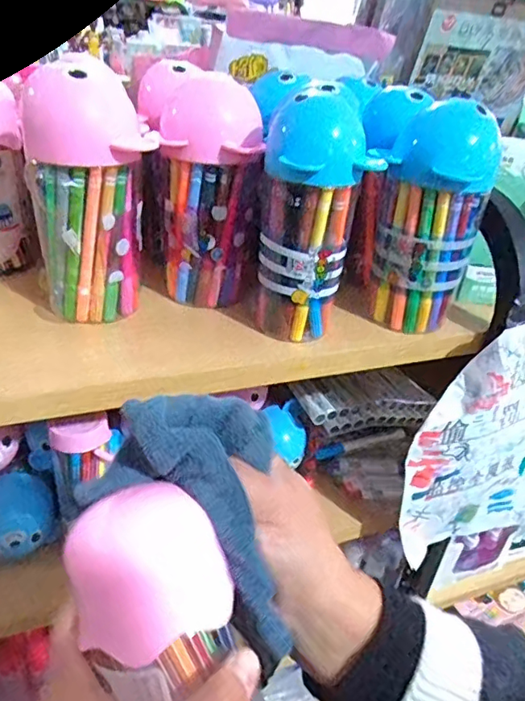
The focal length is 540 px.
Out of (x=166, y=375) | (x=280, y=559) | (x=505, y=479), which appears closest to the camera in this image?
(x=280, y=559)

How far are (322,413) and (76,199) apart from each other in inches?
14.28

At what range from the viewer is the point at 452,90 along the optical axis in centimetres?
70.5

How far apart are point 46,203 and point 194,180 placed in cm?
12.1

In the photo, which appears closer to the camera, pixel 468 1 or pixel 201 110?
pixel 201 110

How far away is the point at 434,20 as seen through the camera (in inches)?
24.91

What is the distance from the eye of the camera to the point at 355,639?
0.277m

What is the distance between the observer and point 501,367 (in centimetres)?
48.8

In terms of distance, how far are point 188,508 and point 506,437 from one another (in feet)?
1.433

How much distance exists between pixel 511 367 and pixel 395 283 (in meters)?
0.141

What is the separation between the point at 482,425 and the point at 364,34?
1.464ft

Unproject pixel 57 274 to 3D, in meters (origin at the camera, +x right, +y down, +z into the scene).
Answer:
(-0.173, -0.064, 0.455)

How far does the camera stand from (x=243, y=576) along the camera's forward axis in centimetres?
25.2

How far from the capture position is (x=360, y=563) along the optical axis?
29.02 inches

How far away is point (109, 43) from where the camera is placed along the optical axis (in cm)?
219.1

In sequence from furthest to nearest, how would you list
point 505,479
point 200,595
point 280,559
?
point 505,479, point 280,559, point 200,595

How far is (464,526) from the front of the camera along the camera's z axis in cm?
63.7

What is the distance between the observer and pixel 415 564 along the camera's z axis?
0.602 meters

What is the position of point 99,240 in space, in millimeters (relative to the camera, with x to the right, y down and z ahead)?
(-133, -90, 439)

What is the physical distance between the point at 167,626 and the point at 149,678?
0.023 meters

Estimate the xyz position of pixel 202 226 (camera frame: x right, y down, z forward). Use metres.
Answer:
(-0.053, -0.110, 0.473)

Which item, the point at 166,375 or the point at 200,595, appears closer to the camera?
the point at 200,595

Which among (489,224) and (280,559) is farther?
(489,224)
